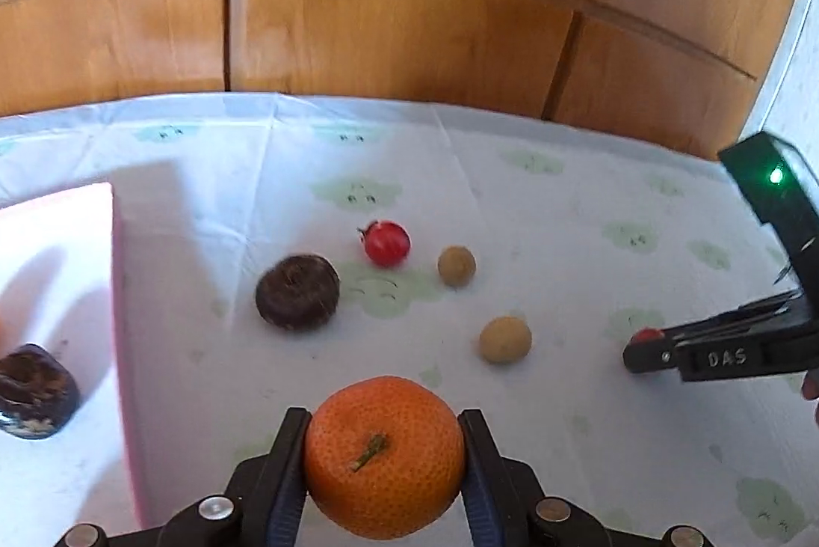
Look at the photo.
(1) If the orange tangerine is the reference, is the dark passion fruit near <29, 393> closer to the camera or farther away?
Solution: Farther
(2) Using the wrist camera's axes, express the position of the orange tangerine near <384, 457> relative to the pink-rimmed white tray near <90, 346> as left/right, up/down and forward/back distances. Measure in mm.
Solution: 148 mm right; 8 mm down; 108 mm back
(3) Is the orange tangerine narrow enough to fit between gripper fingers that open to 20 mm?
Solution: No
